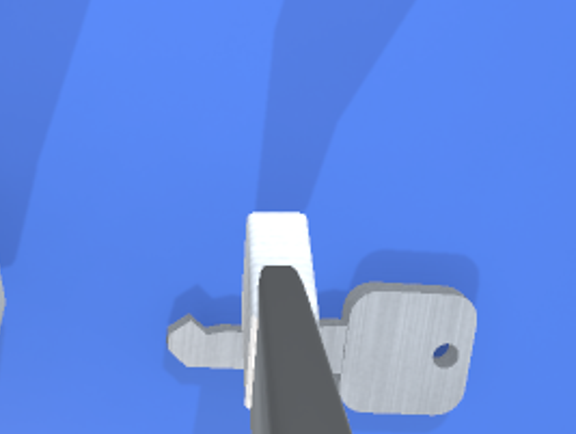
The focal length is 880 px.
Operator: How far off is pixel (46, 178) from whoever took this picture?
A) 0.120 metres
B) 0.072 metres
Robot: A) 0.120 metres
Operator: Estimate the distance that separates the tray located at (363, 35) and the key located at (369, 346).
A) 0.319 metres
B) 0.087 metres
C) 0.045 metres
D) 0.167 metres
Robot: C) 0.045 metres
Operator: Camera-to-key located at (369, 346) range?
A) 0.068 metres
B) 0.135 metres
C) 0.096 metres
Robot: B) 0.135 metres
Operator: If I'm looking through this camera, how far away is pixel (376, 96)?
A) 0.272 metres
B) 0.127 metres
C) 0.580 metres
Robot: B) 0.127 metres
Operator: In this picture, how far from the camera is pixel (508, 238)?
A) 0.268 metres
B) 0.037 metres
C) 0.072 metres
D) 0.138 metres
Robot: D) 0.138 metres
Operator: Tell me the distance from the viewpoint to the tray located at (363, 35).
A) 0.247 metres
B) 0.124 metres
Robot: B) 0.124 metres
